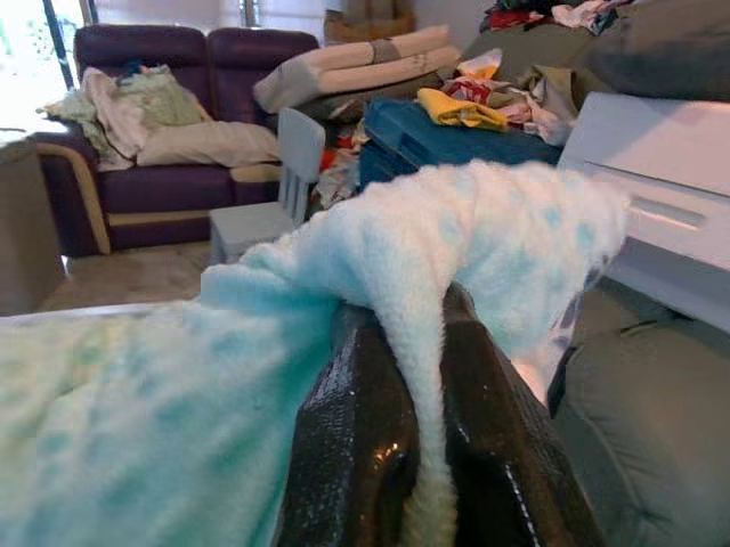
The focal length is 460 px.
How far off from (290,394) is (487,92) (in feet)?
4.95

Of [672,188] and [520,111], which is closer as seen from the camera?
[672,188]

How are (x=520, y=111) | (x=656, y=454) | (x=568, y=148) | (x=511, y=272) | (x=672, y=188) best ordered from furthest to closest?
(x=520, y=111) > (x=568, y=148) > (x=672, y=188) > (x=656, y=454) > (x=511, y=272)

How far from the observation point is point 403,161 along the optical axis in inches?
44.80

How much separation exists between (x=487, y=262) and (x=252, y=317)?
5.6cm

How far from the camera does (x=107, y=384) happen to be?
0.12m

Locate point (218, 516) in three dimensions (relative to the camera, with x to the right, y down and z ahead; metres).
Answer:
(-0.029, 0.049, 0.091)

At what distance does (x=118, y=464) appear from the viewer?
9.7 centimetres

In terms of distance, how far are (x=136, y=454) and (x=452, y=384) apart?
73 mm

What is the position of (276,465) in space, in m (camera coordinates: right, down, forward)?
(-0.018, 0.040, 0.094)

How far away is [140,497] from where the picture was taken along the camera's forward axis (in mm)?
93

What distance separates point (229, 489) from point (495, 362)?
62 millimetres

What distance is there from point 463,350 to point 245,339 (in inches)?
2.24

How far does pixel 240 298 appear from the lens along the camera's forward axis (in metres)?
0.12

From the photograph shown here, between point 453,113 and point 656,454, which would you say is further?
point 453,113

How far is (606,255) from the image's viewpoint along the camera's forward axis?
0.13 metres

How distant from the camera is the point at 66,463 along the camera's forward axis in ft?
0.34

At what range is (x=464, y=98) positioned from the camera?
1509 mm

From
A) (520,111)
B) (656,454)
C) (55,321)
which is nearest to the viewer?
(55,321)

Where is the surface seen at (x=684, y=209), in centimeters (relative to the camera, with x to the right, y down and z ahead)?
(45.4, -8.5, 66.6)

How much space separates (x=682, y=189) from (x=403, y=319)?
76.3cm

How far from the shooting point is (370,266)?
7.5 cm

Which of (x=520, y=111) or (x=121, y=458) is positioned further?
(x=520, y=111)
